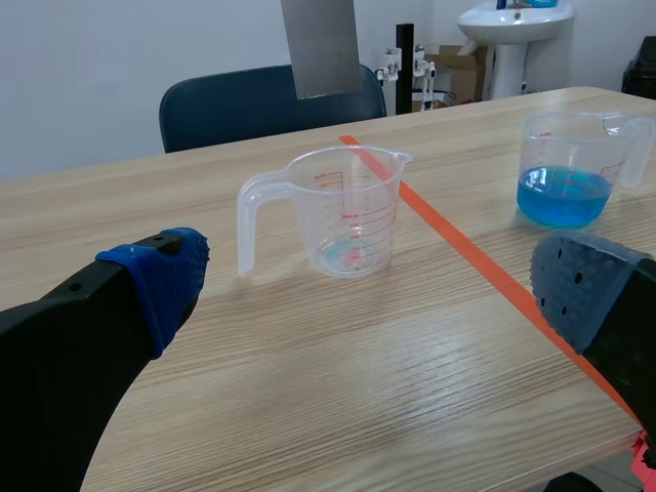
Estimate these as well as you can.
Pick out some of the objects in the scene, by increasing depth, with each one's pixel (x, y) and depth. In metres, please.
clear plastic measuring cup: [345, 198], 0.280 m
orange tape strip: [514, 291], 0.311 m
clear plastic measuring cup: [572, 163], 0.346 m
dark blue chair: [195, 113], 0.737 m
white pedestal sink: [509, 30], 2.219 m
cardboard box: [468, 72], 2.550 m

